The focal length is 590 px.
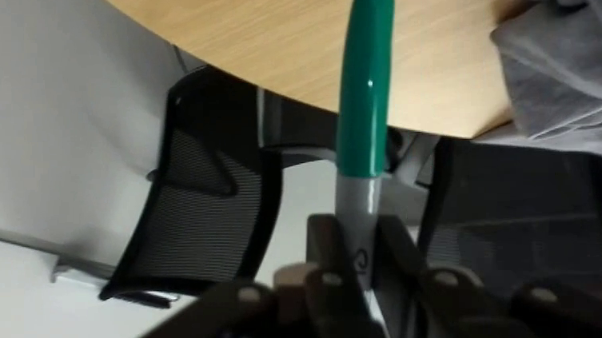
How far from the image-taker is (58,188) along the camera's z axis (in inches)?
53.62

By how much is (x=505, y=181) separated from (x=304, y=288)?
1.29 m

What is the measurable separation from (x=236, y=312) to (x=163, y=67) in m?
1.54

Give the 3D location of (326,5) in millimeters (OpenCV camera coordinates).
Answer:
(21, -140, 514)

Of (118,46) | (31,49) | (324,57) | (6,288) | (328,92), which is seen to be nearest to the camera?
(324,57)

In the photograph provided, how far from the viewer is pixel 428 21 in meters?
0.52

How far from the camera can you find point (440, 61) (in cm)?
58.5

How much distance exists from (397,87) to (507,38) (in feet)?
0.57

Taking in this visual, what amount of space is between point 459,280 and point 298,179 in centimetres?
194.8

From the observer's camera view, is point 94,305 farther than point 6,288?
Yes

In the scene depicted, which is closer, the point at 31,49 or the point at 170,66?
the point at 31,49

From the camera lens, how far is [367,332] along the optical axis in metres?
0.10

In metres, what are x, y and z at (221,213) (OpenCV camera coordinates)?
(-0.165, 0.093, 1.200)

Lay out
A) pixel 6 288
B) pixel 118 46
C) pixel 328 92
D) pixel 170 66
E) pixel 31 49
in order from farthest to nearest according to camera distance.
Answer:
pixel 170 66
pixel 118 46
pixel 31 49
pixel 6 288
pixel 328 92

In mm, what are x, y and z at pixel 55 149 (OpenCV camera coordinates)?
(-591, -49, 1366)

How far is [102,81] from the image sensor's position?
1461 millimetres

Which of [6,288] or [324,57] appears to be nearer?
[324,57]

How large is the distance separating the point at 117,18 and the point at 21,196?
1.713ft

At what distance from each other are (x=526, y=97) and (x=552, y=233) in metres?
0.90

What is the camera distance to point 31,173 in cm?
131.7

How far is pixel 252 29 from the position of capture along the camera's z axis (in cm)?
56.0

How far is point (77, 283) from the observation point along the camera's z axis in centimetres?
135.6

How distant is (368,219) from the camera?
161mm
